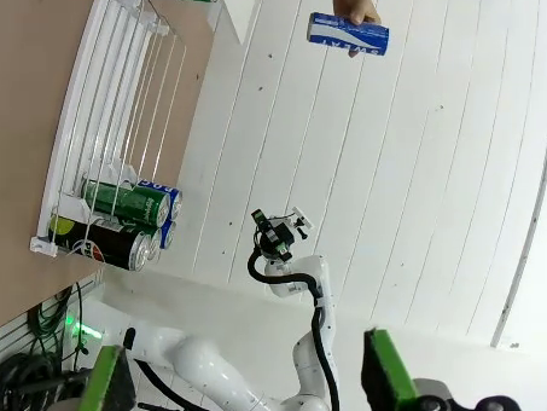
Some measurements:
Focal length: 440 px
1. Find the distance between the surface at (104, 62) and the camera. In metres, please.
0.579
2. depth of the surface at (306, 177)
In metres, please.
2.205
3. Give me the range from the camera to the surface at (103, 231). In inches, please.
21.4
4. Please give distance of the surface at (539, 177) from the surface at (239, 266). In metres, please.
1.787
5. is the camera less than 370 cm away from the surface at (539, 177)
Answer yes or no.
yes
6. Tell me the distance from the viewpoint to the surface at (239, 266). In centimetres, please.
223.0
